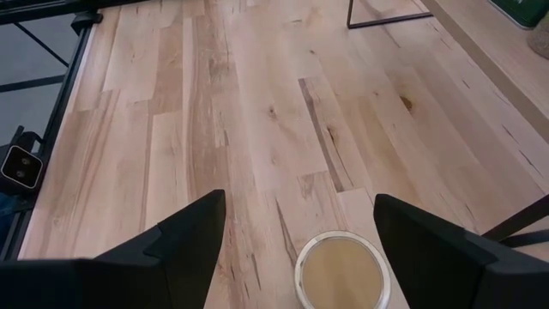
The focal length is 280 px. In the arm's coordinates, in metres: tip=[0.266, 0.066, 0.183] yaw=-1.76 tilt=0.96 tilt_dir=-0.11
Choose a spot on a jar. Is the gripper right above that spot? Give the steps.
Jar: at (340, 270)
Spot straight below the gripper: (306, 257)
Offset right in the image ≈ 0.022 m
Offset up in the image ≈ -0.008 m
Image right, in the arm's axes = (cos(yaw), sin(yaw)) = (cos(-1.76), sin(-1.76)) = (-0.188, -0.982)
Image up, in the arm's axes = (-sin(yaw), cos(yaw)) = (0.982, -0.188)
Move = offset right · image right + offset up · image up = 0.022 · (-0.188, -0.982) + (-0.008) · (0.982, -0.188) = (-0.012, -0.020) m
Target = tip + move = (0.266, 0.066) + (-0.012, -0.020) = (0.254, 0.046) m
Length of the move = √((-0.012)² + (-0.020)²) = 0.023 m
Lined up (within 0.02 m)? 0.023 ≥ 0.02, so no
